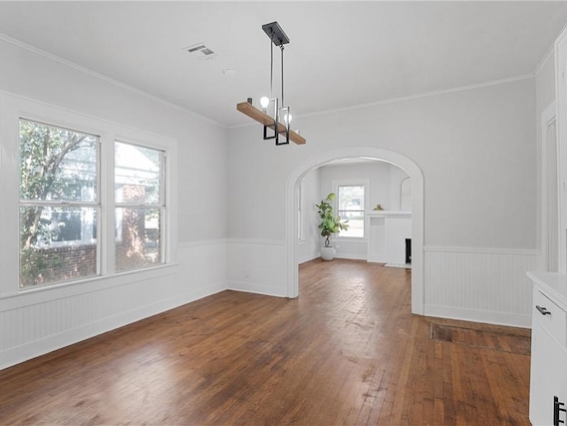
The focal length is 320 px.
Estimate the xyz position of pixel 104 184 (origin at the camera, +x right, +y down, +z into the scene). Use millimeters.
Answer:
(-2112, -340, 3716)

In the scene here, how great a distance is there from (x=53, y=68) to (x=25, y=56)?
0.25m

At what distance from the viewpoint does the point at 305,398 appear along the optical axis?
2334 millimetres

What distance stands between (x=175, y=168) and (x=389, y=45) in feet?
10.6

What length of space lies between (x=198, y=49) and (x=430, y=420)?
11.8ft

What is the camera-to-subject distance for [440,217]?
4220 mm

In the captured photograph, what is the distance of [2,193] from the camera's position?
111 inches

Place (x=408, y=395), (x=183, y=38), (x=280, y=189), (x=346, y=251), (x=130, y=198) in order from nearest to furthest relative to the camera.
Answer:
(x=408, y=395) → (x=183, y=38) → (x=130, y=198) → (x=280, y=189) → (x=346, y=251)

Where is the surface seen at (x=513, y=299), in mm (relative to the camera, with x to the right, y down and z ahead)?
(2793, 1052, 3822)

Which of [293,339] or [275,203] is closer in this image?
[293,339]

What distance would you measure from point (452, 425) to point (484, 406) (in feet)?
1.28

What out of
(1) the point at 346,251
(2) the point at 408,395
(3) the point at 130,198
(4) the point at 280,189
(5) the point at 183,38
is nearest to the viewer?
(2) the point at 408,395

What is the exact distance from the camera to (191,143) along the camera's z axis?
16.5 feet

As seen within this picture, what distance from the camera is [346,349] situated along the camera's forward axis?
3185 mm

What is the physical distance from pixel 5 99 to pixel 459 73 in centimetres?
466

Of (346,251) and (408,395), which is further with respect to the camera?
(346,251)

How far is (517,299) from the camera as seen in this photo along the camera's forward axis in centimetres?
380

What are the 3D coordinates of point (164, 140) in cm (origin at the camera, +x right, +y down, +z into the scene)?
(-170, -104, 452)

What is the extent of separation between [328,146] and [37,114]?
3.63 m

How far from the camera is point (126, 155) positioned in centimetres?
407

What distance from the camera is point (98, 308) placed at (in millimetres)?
3618

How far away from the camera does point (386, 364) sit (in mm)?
2864

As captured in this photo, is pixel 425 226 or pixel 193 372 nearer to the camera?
pixel 193 372
